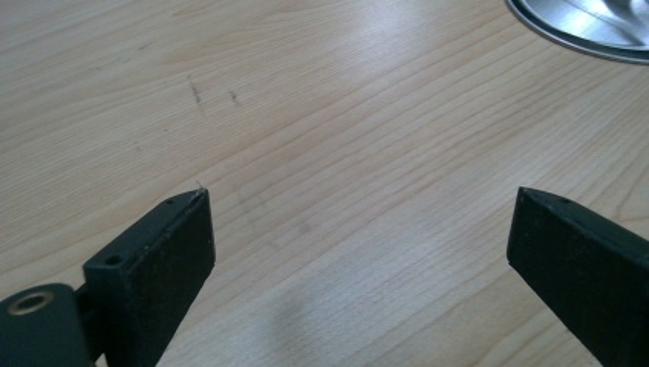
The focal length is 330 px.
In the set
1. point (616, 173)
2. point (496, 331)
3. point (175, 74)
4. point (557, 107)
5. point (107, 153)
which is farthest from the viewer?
point (175, 74)

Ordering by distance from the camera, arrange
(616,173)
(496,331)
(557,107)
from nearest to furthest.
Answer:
(496,331) → (616,173) → (557,107)

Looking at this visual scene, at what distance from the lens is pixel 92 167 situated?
189mm

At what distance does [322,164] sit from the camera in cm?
17.1

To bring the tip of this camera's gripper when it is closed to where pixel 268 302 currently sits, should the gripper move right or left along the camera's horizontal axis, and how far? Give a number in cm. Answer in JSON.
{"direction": "left", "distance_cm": 3.3}

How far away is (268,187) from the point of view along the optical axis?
0.17 m

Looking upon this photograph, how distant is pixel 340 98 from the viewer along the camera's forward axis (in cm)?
19.4

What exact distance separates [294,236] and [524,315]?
0.318 feet

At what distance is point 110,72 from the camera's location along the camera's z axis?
0.766 feet

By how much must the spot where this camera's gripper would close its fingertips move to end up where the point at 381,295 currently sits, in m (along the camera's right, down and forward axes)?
(0.014, 0.038, 0.021)

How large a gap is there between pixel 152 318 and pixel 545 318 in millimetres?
132

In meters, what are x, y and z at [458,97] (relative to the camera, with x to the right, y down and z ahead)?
(0.074, -0.048, 0.184)

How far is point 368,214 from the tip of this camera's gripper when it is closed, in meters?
0.04

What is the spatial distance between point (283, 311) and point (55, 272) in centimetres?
11.4

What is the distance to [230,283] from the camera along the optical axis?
144 mm

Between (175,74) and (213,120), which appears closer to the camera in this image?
(213,120)

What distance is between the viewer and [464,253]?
0.458 ft

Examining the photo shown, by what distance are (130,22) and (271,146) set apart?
0.614 ft

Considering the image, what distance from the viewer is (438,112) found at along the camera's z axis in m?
0.18

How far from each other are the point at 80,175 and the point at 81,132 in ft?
0.11

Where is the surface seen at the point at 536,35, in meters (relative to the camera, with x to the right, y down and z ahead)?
(0.130, -0.091, 0.202)

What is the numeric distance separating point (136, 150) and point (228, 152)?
57 millimetres

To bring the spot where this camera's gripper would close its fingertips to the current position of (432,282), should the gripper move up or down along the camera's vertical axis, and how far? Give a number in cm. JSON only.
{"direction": "down", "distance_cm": 3.3}

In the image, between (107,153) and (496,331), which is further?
(107,153)

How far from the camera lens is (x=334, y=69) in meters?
0.21

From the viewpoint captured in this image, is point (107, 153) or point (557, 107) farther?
point (107, 153)

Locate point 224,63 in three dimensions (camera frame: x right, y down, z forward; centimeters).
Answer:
(-6.8, -8.1, 22.3)
